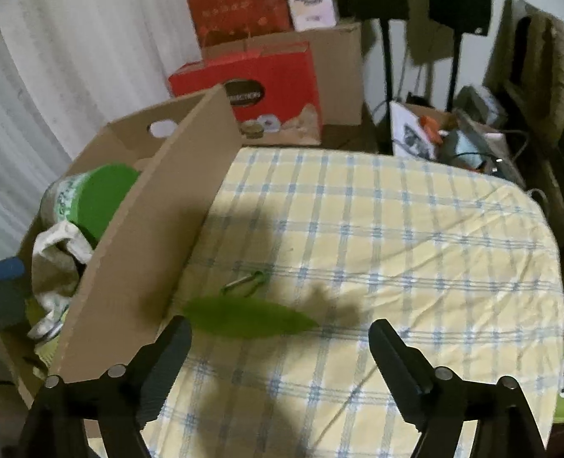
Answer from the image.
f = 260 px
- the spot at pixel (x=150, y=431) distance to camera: 5 inches
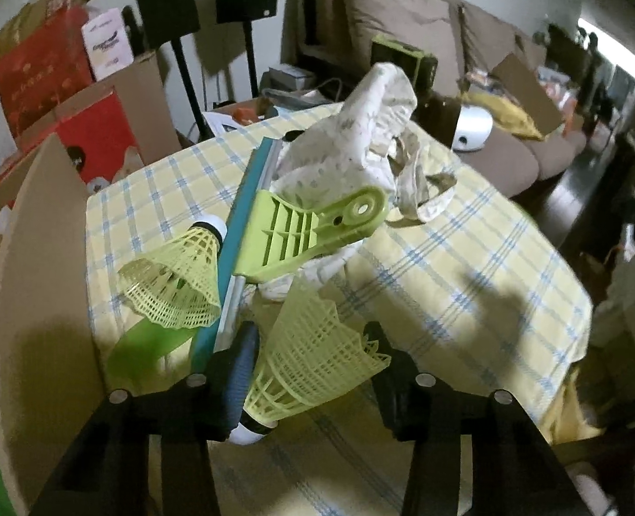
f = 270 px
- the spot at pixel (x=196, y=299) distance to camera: 6 inches
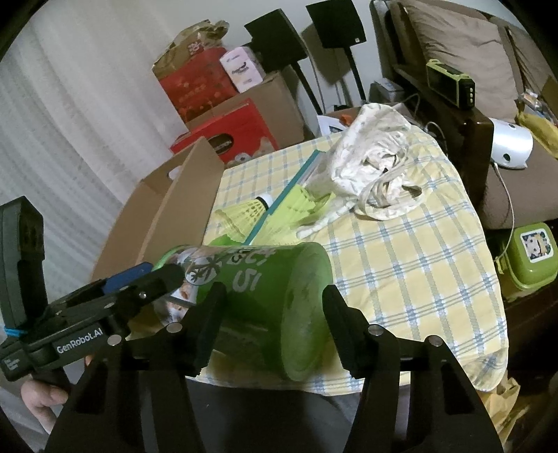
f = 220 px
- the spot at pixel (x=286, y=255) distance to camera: 4 inches
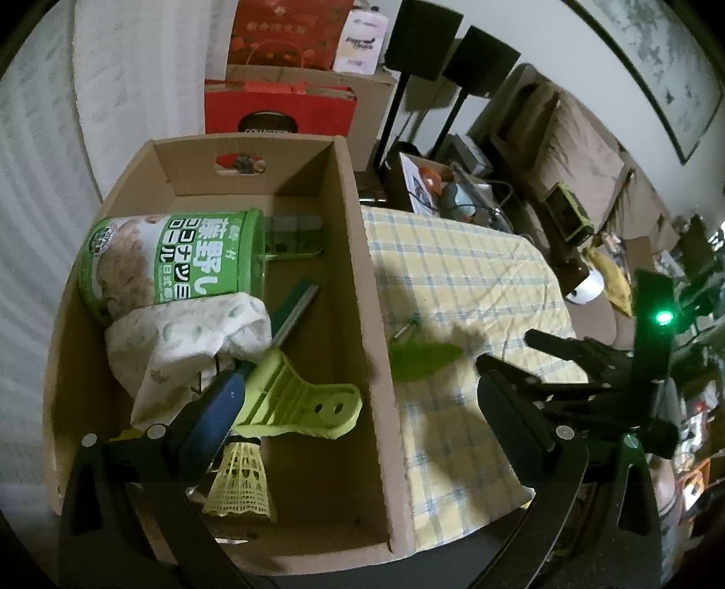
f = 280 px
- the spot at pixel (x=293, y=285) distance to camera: 10 inches
